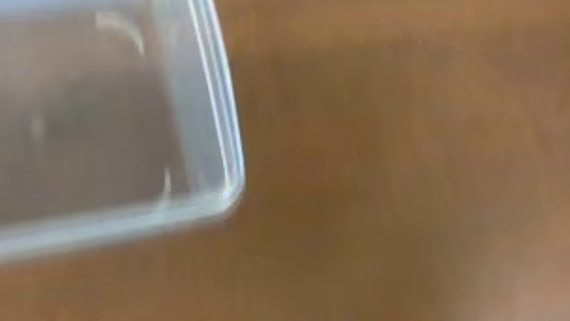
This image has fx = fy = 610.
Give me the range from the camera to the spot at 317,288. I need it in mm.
397

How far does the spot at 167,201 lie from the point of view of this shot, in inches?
15.1

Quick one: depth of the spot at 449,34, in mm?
492

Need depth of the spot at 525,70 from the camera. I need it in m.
0.502

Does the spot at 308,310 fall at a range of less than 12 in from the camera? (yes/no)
No

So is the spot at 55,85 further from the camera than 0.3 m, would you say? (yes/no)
Yes

